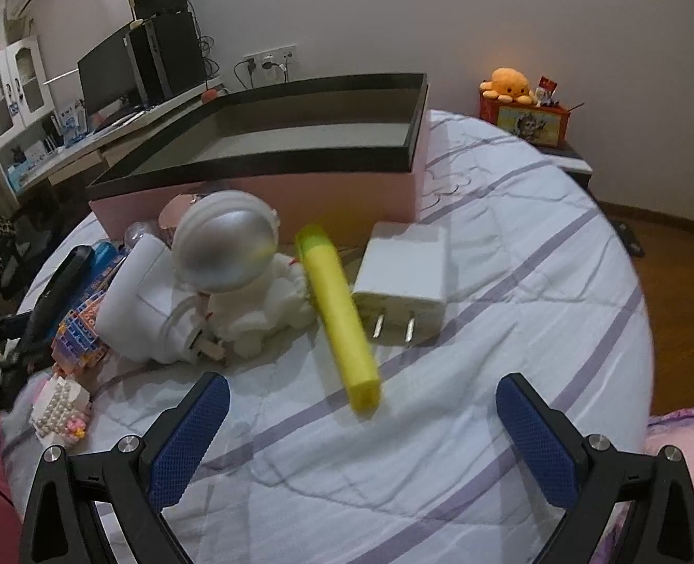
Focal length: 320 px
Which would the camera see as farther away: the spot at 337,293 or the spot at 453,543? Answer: The spot at 337,293
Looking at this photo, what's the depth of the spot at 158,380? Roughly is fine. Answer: ~13 cm
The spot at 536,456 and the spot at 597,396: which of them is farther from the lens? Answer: The spot at 597,396
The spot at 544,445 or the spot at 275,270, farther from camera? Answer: The spot at 275,270
